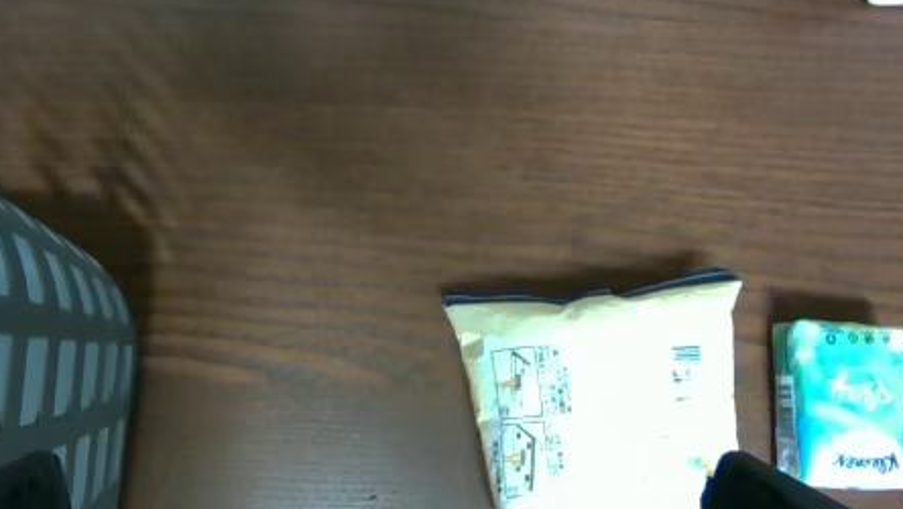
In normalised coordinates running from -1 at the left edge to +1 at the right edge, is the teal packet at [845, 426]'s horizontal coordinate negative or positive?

positive

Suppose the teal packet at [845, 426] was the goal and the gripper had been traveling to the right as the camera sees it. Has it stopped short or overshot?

stopped short

